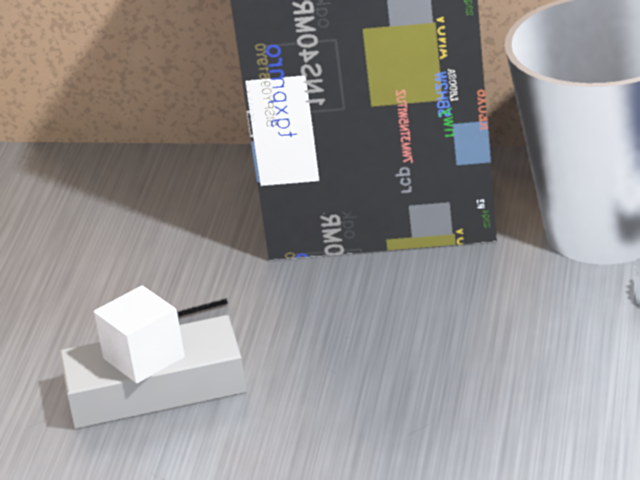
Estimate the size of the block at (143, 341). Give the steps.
Actual span ~ 3.4 cm
Edge pixels: (120, 297), (158, 370)
Span in pixels = sqrt((158 - 120)**2 + (370 - 297)**2) = 82 px
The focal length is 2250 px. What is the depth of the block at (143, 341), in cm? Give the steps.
Depth = focal length * actual span / span in pixels = 2250 * 3.4 / 82 = 93.3 cm
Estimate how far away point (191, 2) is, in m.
1.047
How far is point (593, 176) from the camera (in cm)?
93.8
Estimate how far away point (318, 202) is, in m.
0.982
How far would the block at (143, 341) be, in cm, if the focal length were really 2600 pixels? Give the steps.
Depth = focal length * actual span / span in pixels = 2600 * 3.4 / 82 = 107.8 cm
